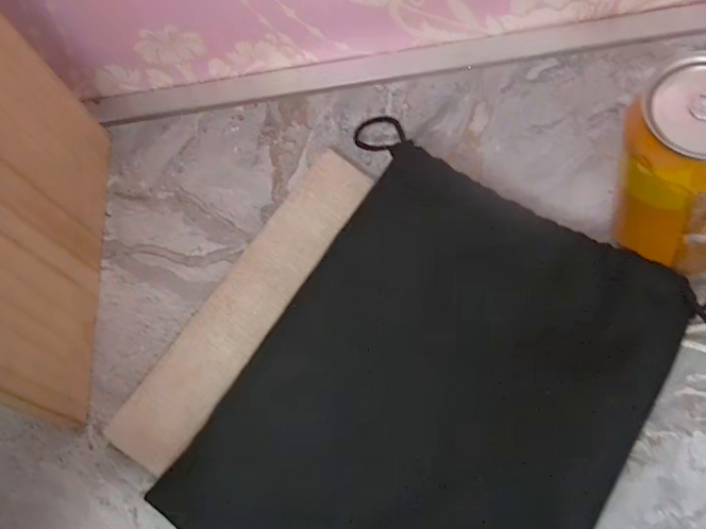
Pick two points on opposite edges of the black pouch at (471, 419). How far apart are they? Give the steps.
True span ≈ 19.5 cm
Opposite edges: (292, 299), (601, 507)
Span in the image = √((601 − 292)² + (507 − 299)²) = 372 px
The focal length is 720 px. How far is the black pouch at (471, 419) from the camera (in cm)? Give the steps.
Depth = focal length × true span / span in the image = 720 × 19.5 / 372 = 37.7 cm
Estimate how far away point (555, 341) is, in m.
0.380
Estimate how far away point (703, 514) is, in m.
0.352
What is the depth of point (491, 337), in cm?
38.9
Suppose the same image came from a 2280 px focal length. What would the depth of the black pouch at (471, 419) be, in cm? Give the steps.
Depth = focal length × true span / span in the image = 2280 × 19.5 / 372 = 119.5 cm
